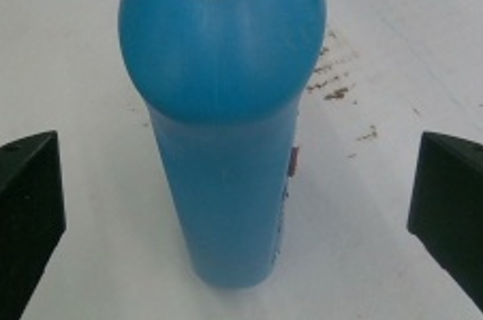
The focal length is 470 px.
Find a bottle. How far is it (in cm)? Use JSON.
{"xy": [223, 5], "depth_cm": 9.7}
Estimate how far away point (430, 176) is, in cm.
9.2
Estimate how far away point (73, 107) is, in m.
0.301
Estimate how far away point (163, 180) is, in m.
0.267
